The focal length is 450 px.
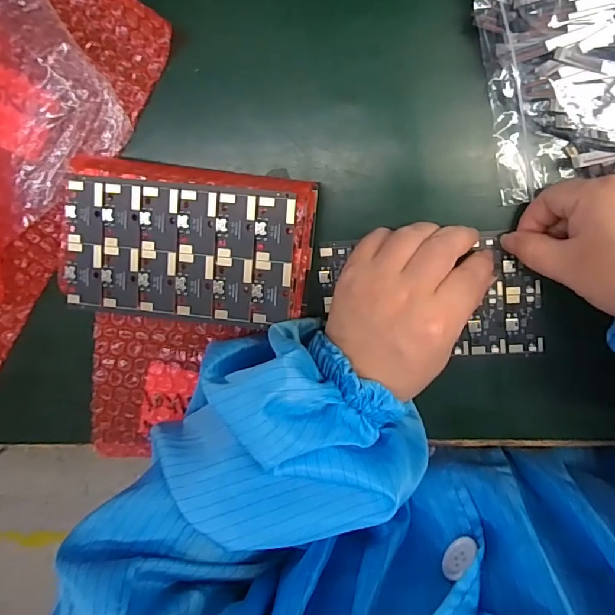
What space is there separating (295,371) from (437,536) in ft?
0.37

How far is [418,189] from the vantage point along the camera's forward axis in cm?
26.3

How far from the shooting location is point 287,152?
0.27 m

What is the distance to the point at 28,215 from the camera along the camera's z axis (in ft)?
1.01

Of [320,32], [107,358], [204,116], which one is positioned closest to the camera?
[320,32]

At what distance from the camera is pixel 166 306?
0.28 metres

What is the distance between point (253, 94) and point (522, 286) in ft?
0.67

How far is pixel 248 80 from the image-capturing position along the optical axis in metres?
0.27

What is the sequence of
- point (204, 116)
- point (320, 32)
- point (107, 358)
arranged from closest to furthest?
point (320, 32), point (204, 116), point (107, 358)

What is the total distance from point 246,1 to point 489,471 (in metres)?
0.31

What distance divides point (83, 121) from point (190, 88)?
68mm

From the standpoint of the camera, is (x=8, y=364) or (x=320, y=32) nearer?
(x=320, y=32)

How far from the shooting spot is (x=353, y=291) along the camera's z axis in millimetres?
244

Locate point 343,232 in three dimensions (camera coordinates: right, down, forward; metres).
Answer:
(0.024, -0.049, 0.277)

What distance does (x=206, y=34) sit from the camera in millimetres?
261

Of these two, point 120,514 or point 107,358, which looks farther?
point 107,358

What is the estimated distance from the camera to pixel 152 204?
0.26m

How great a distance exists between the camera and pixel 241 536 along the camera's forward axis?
0.23 metres

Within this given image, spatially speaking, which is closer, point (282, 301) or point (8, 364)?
point (282, 301)

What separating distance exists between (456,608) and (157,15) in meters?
0.33

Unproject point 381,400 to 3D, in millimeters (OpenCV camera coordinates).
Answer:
(40, 45, 239)

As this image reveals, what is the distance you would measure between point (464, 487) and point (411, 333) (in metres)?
0.09

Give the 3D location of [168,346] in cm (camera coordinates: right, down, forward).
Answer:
(-8.9, 2.1, 31.8)
